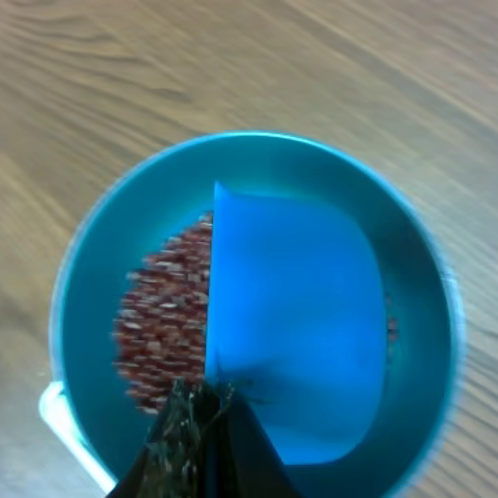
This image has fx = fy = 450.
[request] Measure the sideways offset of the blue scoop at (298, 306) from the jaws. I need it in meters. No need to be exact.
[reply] right by 0.02 meters
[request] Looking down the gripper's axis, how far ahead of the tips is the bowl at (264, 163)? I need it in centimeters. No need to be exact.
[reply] 13 centimeters
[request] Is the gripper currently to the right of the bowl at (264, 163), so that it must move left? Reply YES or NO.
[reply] NO
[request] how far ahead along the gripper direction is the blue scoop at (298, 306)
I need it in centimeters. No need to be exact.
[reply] 2 centimeters
